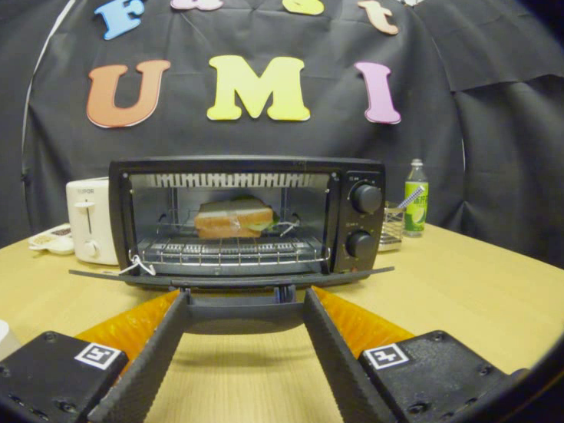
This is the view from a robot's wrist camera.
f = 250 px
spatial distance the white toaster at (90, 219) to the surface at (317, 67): 35 inches.
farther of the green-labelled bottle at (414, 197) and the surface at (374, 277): The green-labelled bottle at (414, 197).
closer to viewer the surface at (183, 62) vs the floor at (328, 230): No floor in view.
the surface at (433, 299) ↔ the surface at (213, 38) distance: 41 inches.
